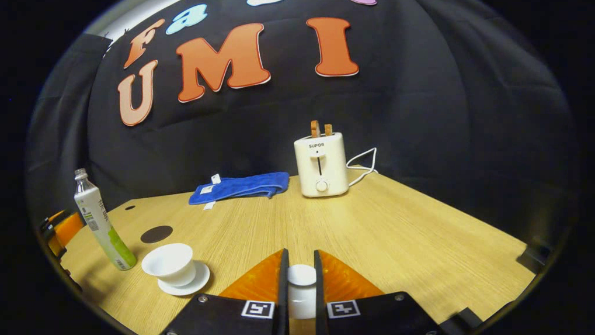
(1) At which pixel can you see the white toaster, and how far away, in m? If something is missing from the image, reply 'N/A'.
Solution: (321, 164), 0.479 metres
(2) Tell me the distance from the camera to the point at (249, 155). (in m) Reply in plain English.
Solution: I'd say 0.752 metres.
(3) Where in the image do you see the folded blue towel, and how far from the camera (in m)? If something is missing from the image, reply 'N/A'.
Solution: (241, 186), 0.652 metres
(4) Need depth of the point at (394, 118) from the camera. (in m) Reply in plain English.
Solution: Looks like 0.714 metres.
